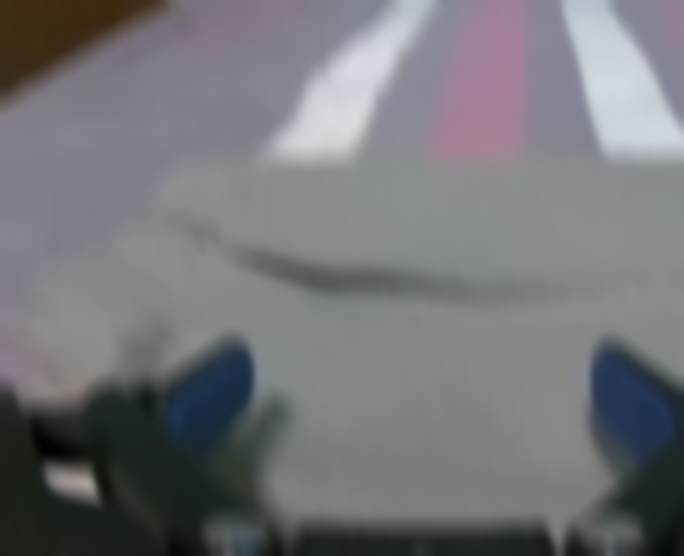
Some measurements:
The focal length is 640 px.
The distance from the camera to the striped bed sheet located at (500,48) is 50.2 centimetres.
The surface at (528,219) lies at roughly 25.1 centimetres from the camera.
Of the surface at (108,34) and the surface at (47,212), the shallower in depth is the surface at (47,212).
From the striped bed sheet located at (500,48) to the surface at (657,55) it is 13.6 centimetres.
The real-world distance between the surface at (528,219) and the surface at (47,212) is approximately 26.0 centimetres.
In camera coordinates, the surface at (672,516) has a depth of 6.1 centimetres.
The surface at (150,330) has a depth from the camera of 20.1 centimetres.
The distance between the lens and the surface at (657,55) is 45.3 centimetres.
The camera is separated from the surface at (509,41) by 52.0 centimetres.
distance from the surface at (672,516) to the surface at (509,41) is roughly 52.8 centimetres
